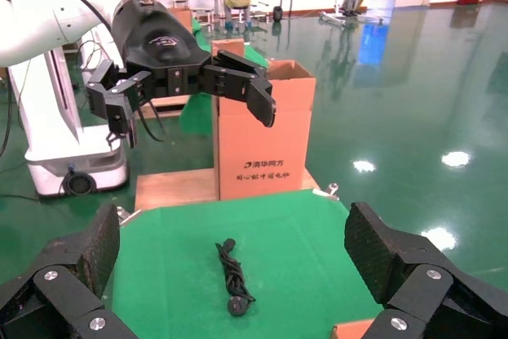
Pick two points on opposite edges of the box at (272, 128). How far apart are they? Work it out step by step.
Physical size ≈ 38.3 cm
Edges: (214, 131), (309, 127)
Size in the image = √((309 − 214)² + (131 − 127)²) = 95 px
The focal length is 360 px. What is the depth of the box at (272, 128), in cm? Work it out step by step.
Distance = focal length × physical size ÷ size in the image = 360 × 38.3 ÷ 95 = 145.1 cm
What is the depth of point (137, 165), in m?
2.275
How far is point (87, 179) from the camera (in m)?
2.010
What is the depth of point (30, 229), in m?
1.850
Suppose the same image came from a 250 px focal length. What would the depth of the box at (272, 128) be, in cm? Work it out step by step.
Distance = focal length × physical size ÷ size in the image = 250 × 38.3 ÷ 95 = 100.8 cm
